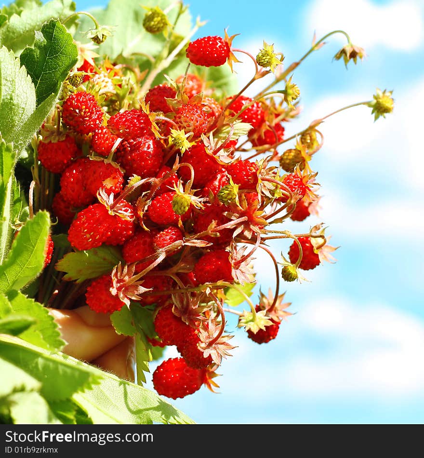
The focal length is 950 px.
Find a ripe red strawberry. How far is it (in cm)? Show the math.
Location: (178, 378)
Edge pixels: (152, 378), (206, 379)
Apparent size = √((206 − 152)² + (379 − 378)²) = 54 px
Actual size ≈ 1.7 cm
Depth = focal length × actual size / apparent size = 950 × 1.7 / 54 = 29.9 cm
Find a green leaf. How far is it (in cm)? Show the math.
Location: (49, 59)
Edge pixels: (39, 104), (58, 21)
Apparent size = √((58 − 39)² + (104 − 21)²) = 85 px
Actual size ≈ 2.5 cm
Depth = focal length × actual size / apparent size = 950 × 2.5 / 85 = 27.9 cm
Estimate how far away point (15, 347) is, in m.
0.257
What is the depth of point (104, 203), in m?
0.267
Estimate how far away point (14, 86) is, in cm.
26.5
